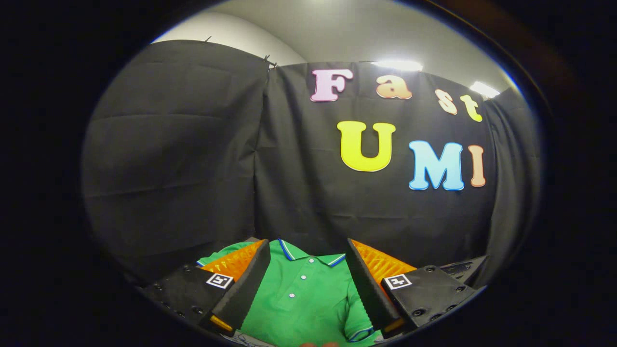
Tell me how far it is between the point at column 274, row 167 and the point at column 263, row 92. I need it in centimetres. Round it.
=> 58
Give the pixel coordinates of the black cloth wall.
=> column 182, row 154
